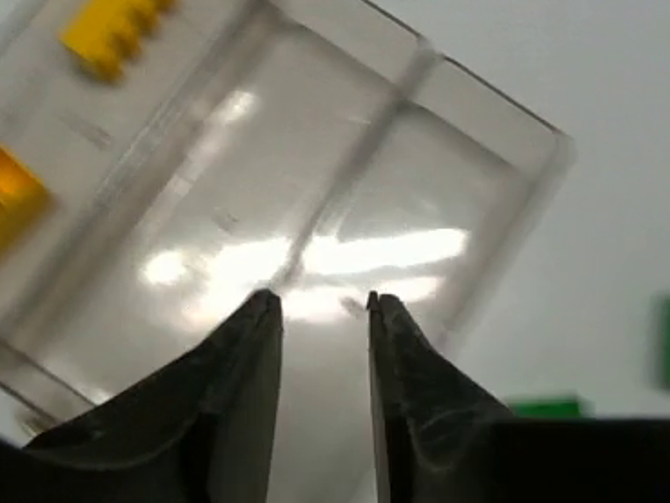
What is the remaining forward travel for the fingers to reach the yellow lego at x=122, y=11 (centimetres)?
21.2cm more.

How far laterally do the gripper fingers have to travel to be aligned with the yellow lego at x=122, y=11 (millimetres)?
I'd say 104mm left.

